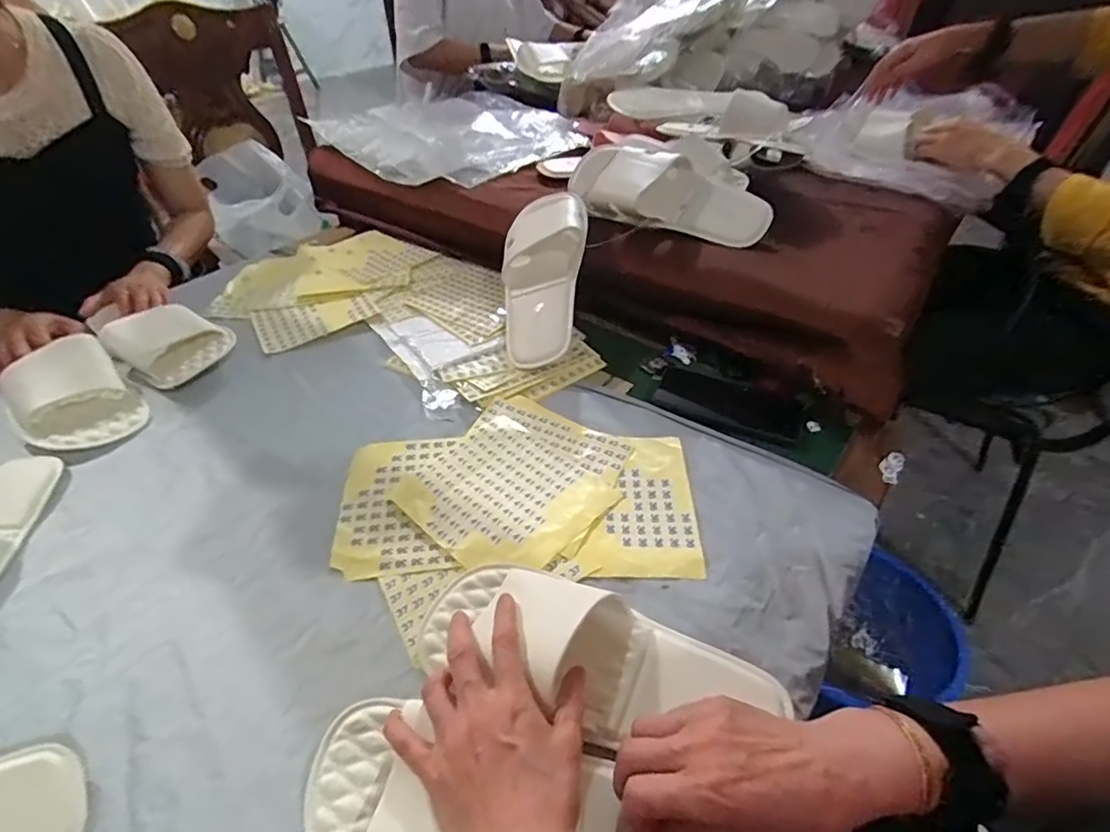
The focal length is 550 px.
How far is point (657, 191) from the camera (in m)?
0.713
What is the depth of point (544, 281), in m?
0.682
